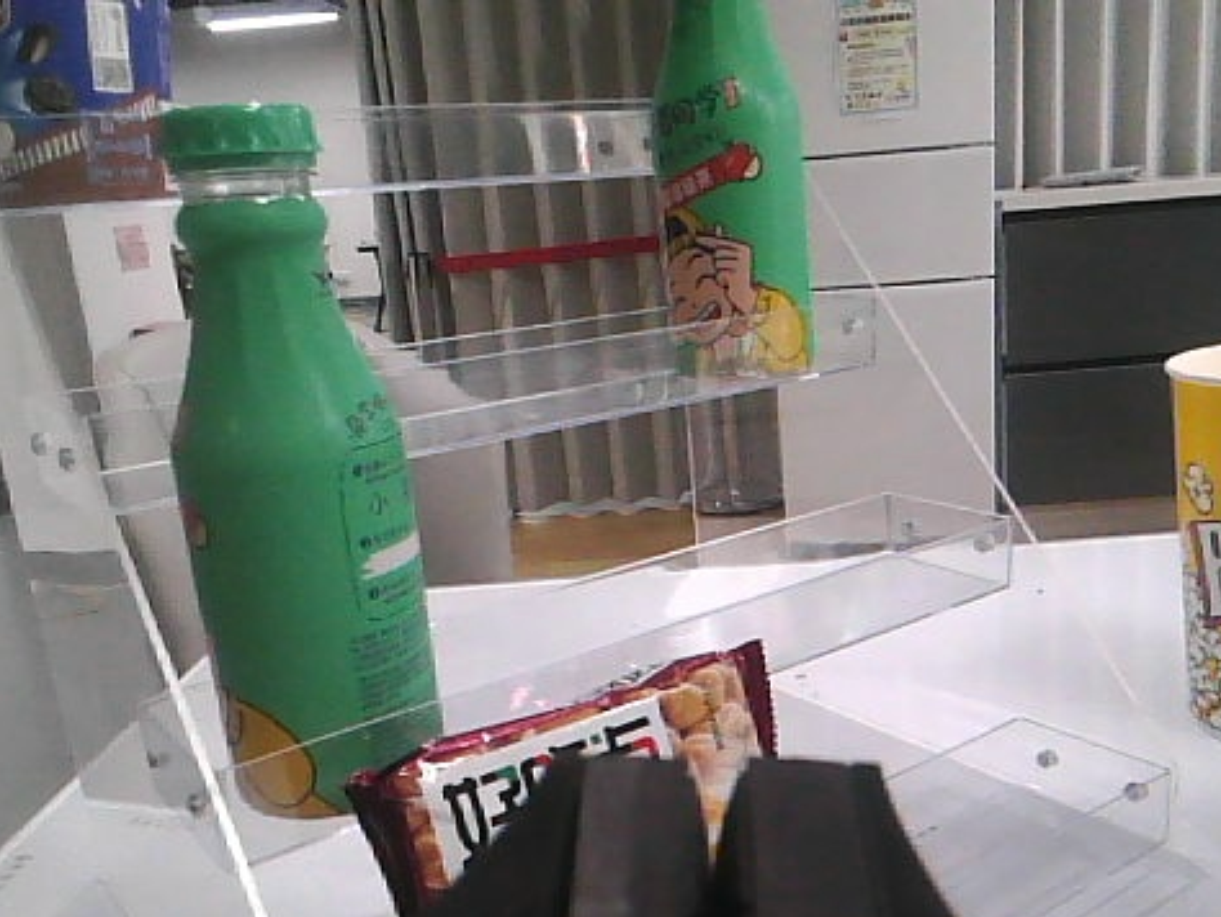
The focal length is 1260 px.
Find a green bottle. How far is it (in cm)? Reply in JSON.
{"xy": [289, 462], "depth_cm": 35.4}
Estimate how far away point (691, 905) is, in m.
0.10
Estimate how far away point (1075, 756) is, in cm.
60.8
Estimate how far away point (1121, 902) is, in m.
0.49
